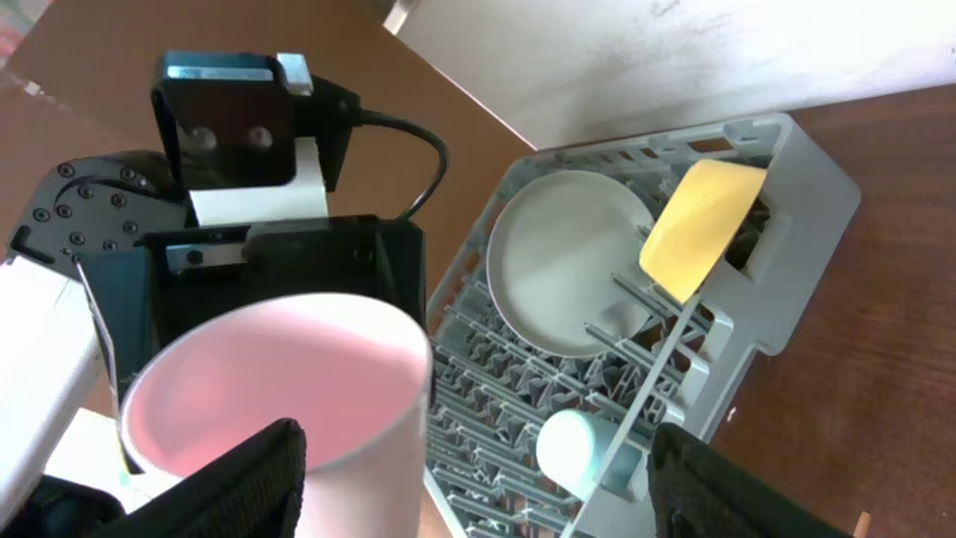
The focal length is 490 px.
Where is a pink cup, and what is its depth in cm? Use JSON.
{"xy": [317, 357], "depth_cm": 13.9}
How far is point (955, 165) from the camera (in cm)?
35.7
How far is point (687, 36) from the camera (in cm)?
50.5
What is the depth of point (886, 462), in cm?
30.0
